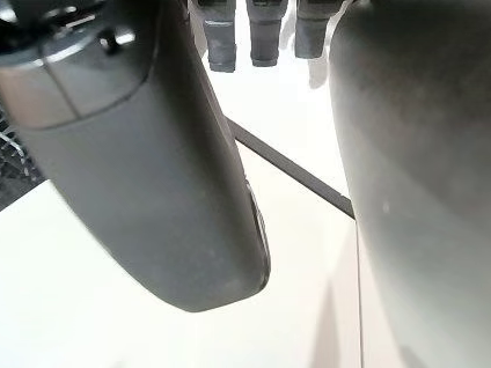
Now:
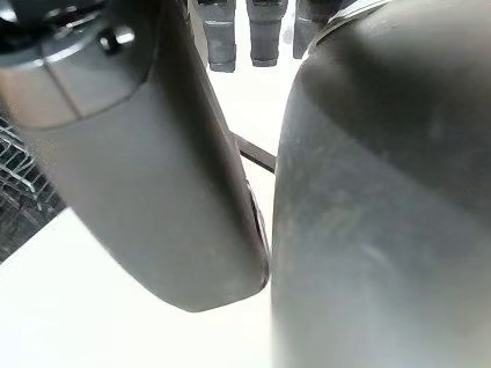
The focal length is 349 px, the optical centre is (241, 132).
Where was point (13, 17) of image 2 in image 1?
on the gripper
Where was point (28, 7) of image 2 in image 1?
on the gripper
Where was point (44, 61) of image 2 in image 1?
on the gripper
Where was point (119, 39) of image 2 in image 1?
on the gripper
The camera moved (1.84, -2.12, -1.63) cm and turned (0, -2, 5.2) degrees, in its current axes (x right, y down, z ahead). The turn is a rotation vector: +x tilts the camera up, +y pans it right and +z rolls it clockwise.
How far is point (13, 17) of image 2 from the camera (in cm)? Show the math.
Match in image 1: it moves with the camera, so can't triangulate
Depth ≈ 4.7 cm
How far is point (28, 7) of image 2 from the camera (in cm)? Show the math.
Match in image 1: it moves with the camera, so can't triangulate
Depth ≈ 4.7 cm
